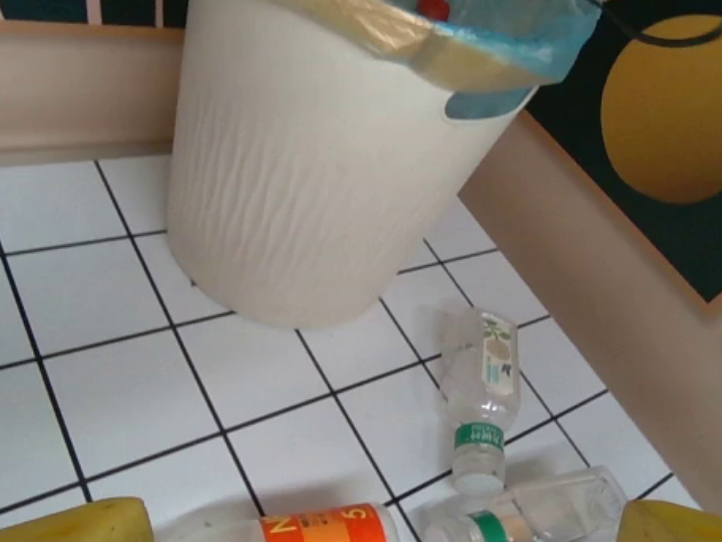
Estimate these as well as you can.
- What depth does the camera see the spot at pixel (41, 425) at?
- 16.5 inches.
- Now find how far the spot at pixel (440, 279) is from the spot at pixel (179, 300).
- 10.7 inches.
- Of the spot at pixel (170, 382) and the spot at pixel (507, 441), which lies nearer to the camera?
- The spot at pixel (170, 382).
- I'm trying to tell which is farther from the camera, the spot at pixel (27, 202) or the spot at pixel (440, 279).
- The spot at pixel (440, 279).
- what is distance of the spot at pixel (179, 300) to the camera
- 20.7 inches.
